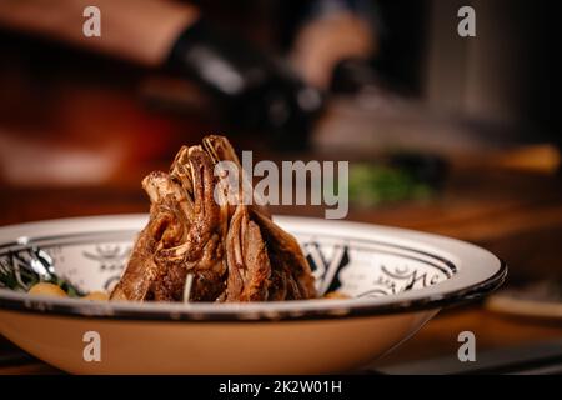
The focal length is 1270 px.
Question: Report the point-to-point distance between the black glove at pixel (247,85) and the browned meat piece at pixel (211,239).
Answer: about 76.5 centimeters

Question: In the real world, how wide is the browned meat piece at pixel (211,239)?
Answer: about 11.6 centimeters

Question: Does the black glove at pixel (247,85) measure less than 6 centimeters from side to side?
Answer: no

Question: Can you see whether the browned meat piece at pixel (211,239) or the black glove at pixel (247,85) is farther from the camera?
Answer: the black glove

